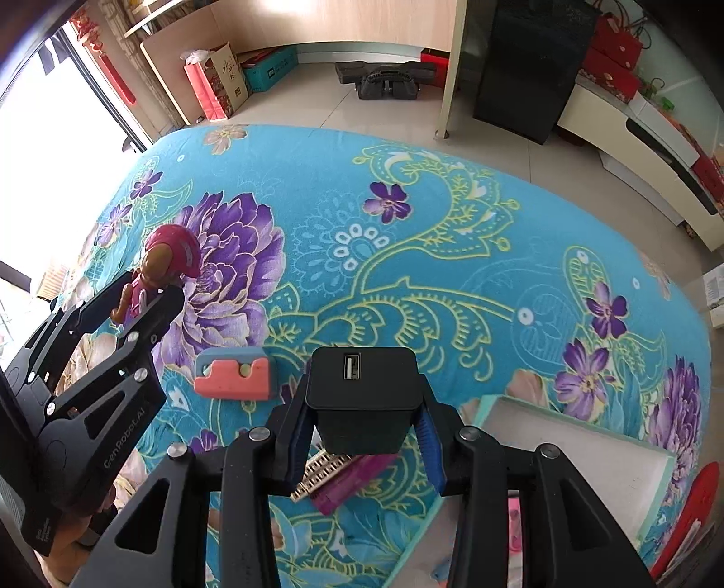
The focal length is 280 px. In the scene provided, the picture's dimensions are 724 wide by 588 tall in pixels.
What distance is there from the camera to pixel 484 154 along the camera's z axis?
0.79 metres

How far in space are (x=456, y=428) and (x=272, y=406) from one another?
0.537ft

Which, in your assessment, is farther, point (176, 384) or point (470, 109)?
point (470, 109)

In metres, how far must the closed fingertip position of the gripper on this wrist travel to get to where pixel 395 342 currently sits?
0.09

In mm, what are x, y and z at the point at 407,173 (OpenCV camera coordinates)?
(46, -134, 243)

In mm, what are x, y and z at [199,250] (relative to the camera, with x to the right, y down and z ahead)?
(-91, -34, 135)

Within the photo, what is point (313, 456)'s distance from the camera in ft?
0.60

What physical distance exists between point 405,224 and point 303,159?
0.14 meters

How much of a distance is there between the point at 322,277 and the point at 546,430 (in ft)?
0.76

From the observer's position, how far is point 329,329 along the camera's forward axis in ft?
0.71

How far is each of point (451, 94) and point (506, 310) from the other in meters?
0.75

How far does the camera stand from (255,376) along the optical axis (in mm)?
191

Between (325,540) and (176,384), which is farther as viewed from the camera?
(176,384)

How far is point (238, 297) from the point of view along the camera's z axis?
0.23m

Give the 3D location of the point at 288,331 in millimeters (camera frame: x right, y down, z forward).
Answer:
(-59, 16, 219)

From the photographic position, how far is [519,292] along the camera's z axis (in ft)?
0.69

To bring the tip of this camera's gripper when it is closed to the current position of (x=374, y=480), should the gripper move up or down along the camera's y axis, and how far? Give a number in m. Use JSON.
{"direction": "down", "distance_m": 0.093}

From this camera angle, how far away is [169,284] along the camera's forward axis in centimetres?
12.6

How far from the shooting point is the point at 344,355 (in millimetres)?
110

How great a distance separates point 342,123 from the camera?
2.847 feet

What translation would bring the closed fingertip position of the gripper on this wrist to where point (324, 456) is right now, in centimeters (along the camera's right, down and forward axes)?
(-2.7, 6.8, 5.1)

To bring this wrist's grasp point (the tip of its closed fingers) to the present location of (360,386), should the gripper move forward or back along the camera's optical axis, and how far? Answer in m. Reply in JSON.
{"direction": "back", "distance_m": 0.030}

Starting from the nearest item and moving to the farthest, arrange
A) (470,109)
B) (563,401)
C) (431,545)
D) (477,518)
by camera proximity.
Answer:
(477,518)
(431,545)
(563,401)
(470,109)

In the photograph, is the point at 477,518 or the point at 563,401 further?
the point at 563,401

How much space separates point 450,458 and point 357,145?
298 millimetres

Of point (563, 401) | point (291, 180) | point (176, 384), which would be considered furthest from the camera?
point (291, 180)

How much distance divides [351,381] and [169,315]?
10.7cm
